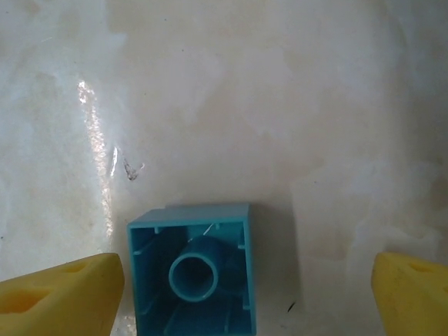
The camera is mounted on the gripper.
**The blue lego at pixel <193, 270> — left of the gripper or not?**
yes

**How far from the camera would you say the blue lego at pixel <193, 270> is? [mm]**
approximately 88 millimeters

